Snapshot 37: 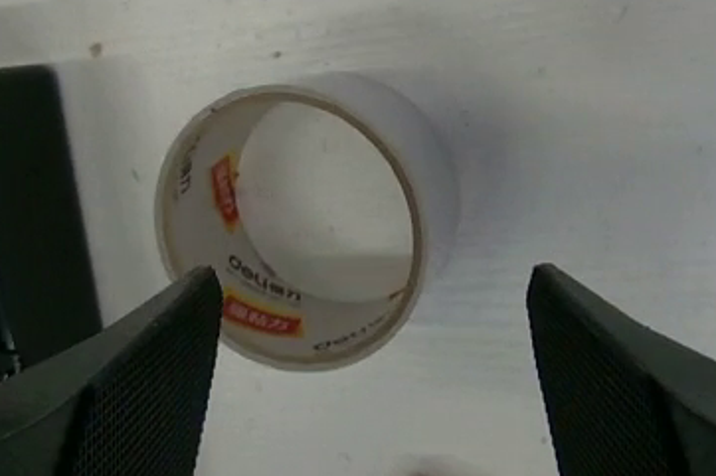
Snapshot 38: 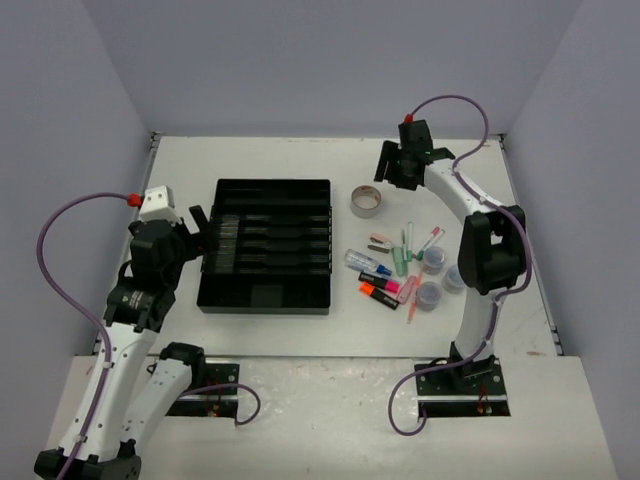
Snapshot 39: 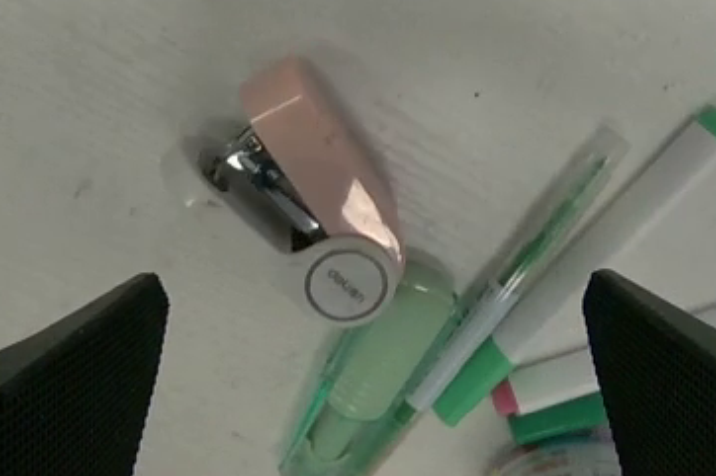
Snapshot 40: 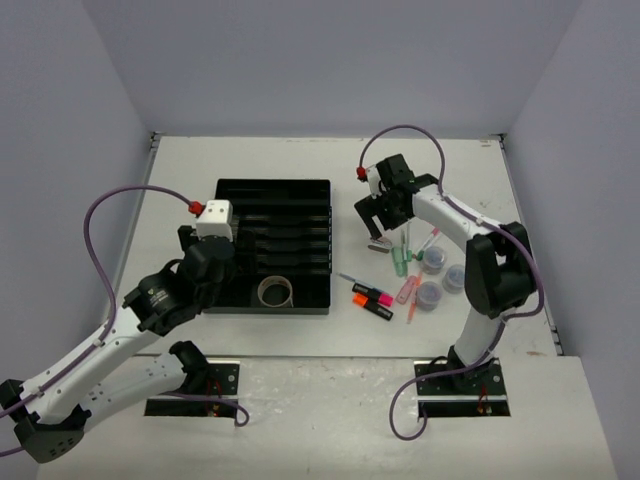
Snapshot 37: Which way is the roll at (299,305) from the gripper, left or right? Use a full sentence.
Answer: Relative to the end effector, the roll at (299,305) falls on the left.
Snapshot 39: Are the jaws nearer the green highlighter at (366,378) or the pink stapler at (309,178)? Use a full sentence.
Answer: Among the green highlighter at (366,378) and the pink stapler at (309,178), the end effector's fingertips are closer to the pink stapler.
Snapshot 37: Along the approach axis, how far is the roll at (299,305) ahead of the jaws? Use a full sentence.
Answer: The forward offset of the roll at (299,305) from the gripper's fingertips along the gripper's axis is 5.1 centimetres.
